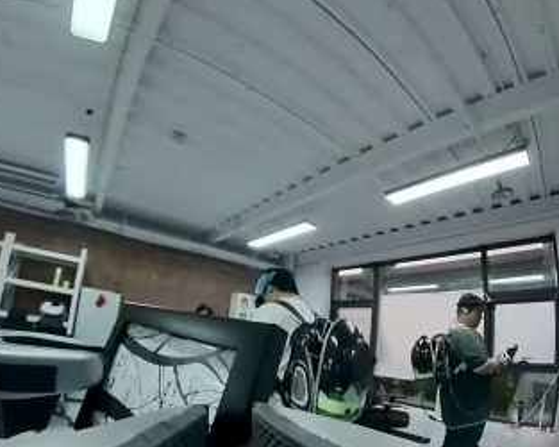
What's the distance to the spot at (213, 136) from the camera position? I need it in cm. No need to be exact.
244
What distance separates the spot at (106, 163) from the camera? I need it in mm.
2409
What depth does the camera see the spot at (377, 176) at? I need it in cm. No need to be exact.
287
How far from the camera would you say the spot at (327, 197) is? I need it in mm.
3421
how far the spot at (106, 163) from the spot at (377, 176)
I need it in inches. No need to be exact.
110
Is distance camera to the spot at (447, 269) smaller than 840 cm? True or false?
True
